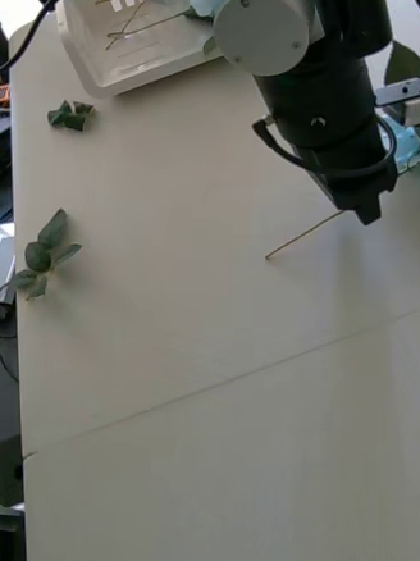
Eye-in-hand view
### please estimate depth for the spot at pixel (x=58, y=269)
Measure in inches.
Close to 24.1 inches.

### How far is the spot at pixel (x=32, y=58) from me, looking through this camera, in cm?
I'd estimate 90.6 centimetres.

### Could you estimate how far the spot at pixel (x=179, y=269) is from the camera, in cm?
About 56.9 centimetres from the camera.

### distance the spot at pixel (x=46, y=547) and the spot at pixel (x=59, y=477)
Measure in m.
Just about 0.057 metres.

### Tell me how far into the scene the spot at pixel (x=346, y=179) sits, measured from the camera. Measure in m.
Roughly 0.447 metres.

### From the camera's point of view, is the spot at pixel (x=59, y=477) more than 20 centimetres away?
Yes.

